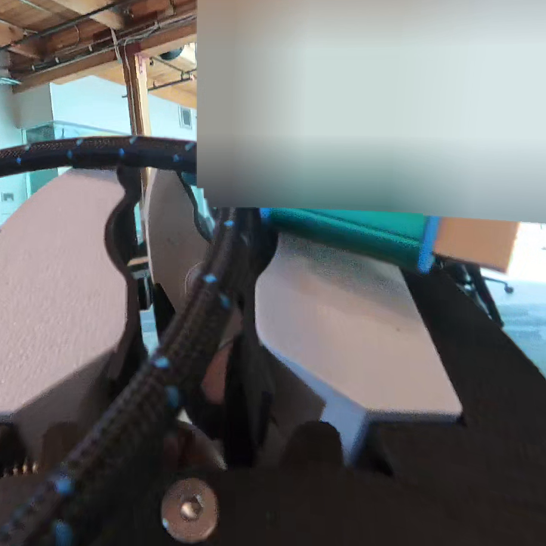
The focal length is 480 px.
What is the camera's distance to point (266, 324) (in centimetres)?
7.8

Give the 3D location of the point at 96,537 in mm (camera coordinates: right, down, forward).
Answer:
(-18, 26, 51)

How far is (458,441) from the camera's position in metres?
0.07

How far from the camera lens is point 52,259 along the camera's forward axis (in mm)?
82

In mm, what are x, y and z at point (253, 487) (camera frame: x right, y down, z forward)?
(-3, 22, 57)

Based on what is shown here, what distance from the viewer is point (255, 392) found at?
3.29 inches

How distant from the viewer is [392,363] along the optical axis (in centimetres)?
7.6

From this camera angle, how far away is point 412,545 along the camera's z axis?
0.182 feet

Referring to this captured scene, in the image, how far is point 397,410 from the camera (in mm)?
71

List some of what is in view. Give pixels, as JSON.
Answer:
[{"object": "black braided cable", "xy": [167, 357]}]

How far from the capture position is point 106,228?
0.09 m
